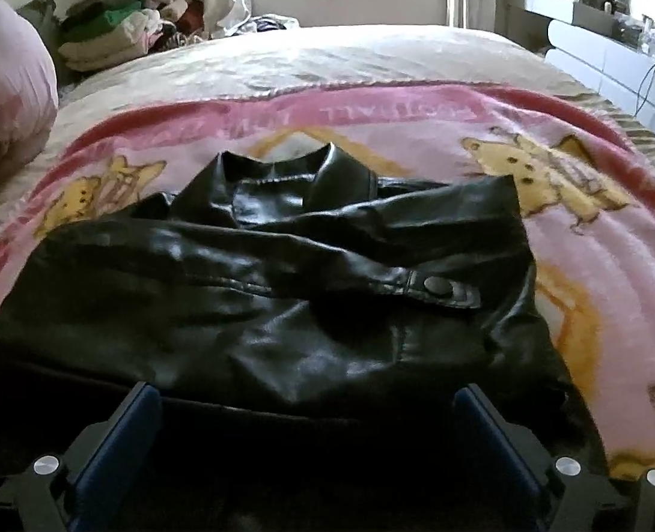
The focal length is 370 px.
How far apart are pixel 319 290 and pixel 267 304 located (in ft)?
0.111

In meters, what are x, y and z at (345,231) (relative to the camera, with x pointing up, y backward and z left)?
(0.025, -0.264, -0.013)

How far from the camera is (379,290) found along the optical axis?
20.4 cm

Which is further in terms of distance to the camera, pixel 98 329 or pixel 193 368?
pixel 98 329

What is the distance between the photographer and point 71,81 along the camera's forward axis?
55.79 inches

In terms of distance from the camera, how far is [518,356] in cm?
18.1

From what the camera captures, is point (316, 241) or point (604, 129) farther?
point (604, 129)

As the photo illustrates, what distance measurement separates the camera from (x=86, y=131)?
0.585m

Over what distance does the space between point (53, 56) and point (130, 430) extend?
85.94 inches

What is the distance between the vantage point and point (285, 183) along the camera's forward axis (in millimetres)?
376

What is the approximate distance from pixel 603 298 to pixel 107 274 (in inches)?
15.57

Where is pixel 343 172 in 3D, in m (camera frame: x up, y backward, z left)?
(0.088, -0.337, -0.015)

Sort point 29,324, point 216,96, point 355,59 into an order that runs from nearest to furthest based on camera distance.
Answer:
1. point 29,324
2. point 216,96
3. point 355,59

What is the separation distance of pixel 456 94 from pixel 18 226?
2.399 feet

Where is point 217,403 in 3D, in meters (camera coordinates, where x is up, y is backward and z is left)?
(-0.069, -0.171, 0.055)

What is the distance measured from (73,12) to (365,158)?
6.920 ft

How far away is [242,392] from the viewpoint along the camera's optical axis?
17.3 centimetres

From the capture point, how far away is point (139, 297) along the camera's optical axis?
0.235 meters

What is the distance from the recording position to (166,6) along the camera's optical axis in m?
1.623

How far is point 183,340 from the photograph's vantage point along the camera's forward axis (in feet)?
0.668

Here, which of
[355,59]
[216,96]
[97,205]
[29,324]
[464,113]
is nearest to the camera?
[29,324]

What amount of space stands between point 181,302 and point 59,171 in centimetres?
51.1

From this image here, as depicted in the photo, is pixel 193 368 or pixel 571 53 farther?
pixel 571 53
